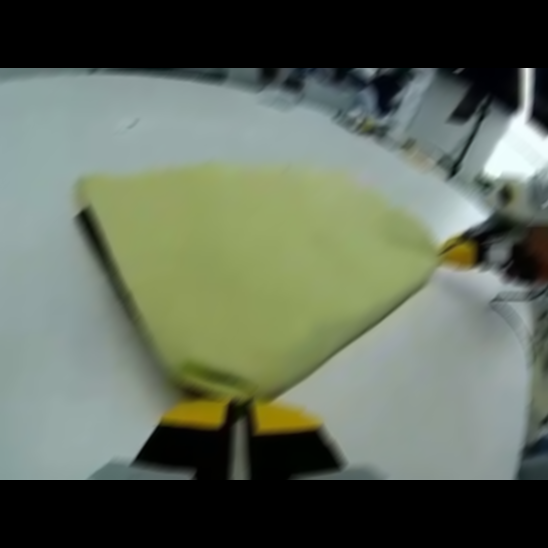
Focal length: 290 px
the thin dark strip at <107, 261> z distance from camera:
152 millimeters
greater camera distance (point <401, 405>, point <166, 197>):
point <166, 197>
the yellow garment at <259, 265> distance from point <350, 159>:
501 millimeters
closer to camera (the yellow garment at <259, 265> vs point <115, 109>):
the yellow garment at <259, 265>
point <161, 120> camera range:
367 millimeters
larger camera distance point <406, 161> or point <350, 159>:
point <406, 161>
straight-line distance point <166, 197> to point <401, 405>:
221 millimeters
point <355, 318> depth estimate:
189 millimeters
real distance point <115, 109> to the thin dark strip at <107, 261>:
360 millimeters
